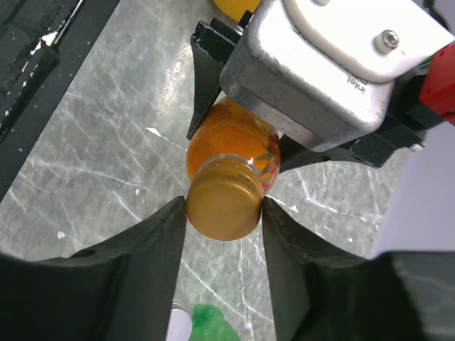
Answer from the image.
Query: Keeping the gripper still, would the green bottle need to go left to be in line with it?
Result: no
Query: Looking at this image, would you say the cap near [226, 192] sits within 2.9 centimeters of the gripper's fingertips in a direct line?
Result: yes
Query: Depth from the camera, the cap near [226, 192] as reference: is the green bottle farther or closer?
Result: farther
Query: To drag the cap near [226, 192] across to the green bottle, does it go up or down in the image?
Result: down
